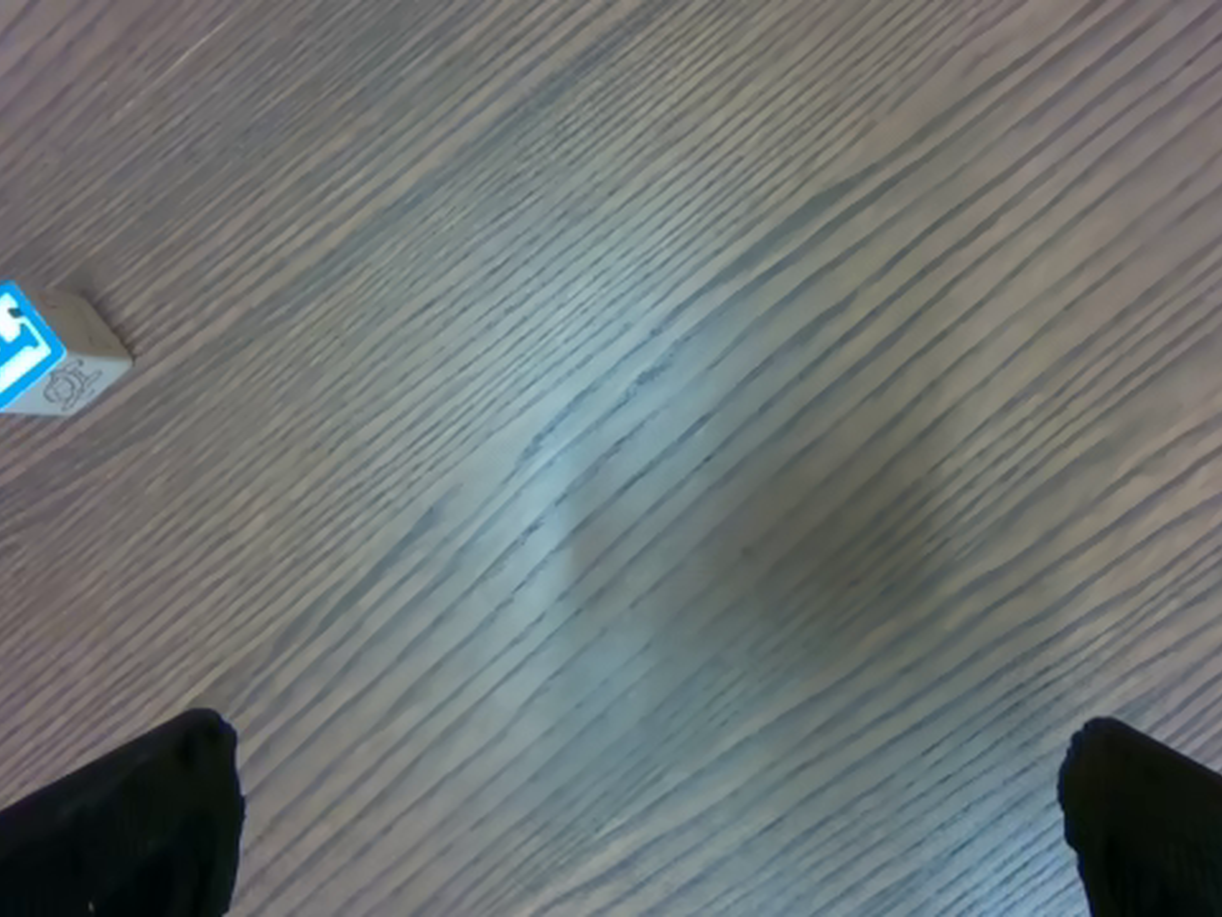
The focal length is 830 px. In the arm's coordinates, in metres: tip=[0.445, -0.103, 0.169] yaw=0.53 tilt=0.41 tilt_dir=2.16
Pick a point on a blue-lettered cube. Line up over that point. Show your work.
Blue-lettered cube: at (34, 347)
Going straight down, the gripper lands at: (687, 553)
Error right in the image ≈ -0.198 m
Error up in the image ≈ 0.063 m
Image right, in the arm's axes = (cos(yaw), sin(yaw)) = (cos(0.53), sin(0.53)) = (0.863, 0.506)
Image up, in the arm's axes = (-sin(yaw), cos(yaw)) = (-0.506, 0.863)
Move = error right × image right + error up × image up = -0.198 × (0.863, 0.506) + 0.063 × (-0.506, 0.863) = (-0.203, -0.046) m
Goal = tip + move = (0.445, -0.103) + (-0.203, -0.046) = (0.242, -0.149) m
Distance to move = √((-0.203)² + (-0.046)²) = 0.208 m
Lined up before moving (within 0.02 m)? 0.208 ≥ 0.02, so no
